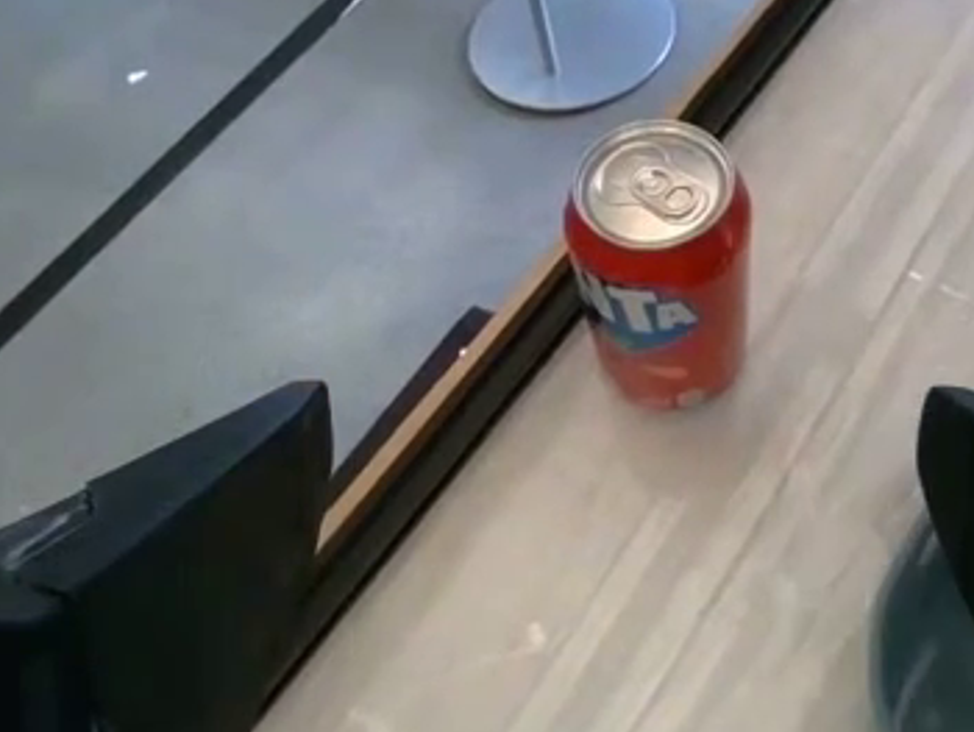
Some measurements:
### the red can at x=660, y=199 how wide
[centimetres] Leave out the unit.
6.0

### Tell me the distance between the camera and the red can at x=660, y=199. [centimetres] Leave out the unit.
30.6

